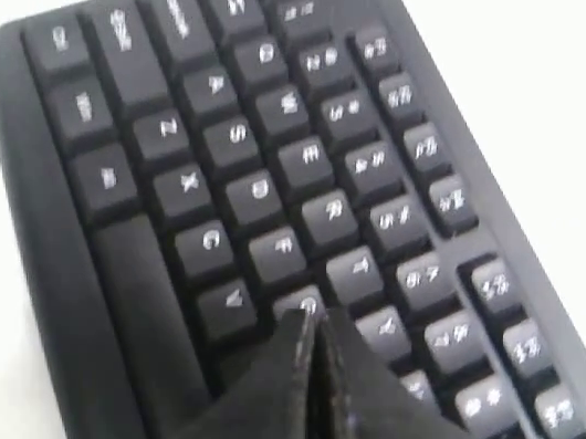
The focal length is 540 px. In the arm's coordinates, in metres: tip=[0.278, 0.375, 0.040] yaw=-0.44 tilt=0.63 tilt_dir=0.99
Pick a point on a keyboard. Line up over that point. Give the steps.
Keyboard: pixel (231, 153)
Going straight down, the gripper lands at: (298, 375)
Offset right in the picture ≈ -0.022 m
Offset up in the picture ≈ 0.066 m
Picture right, in the arm's axes = (cos(yaw), sin(yaw)) = (cos(-0.44), sin(-0.44)) = (0.905, -0.426)
Picture up, in the arm's axes = (-sin(yaw), cos(yaw)) = (0.426, 0.905)
Move = offset right × picture right + offset up × picture up = -0.022 × (0.905, -0.426) + 0.066 × (0.426, 0.905) = (0.008, 0.069) m
Goal = tip + move = (0.278, 0.375) + (0.008, 0.069) = (0.286, 0.444) m
Distance to move = √(0.008² + 0.069²) = 0.069 m
Already lined up (within 0.02 m)? 0.069 ≥ 0.02, so no
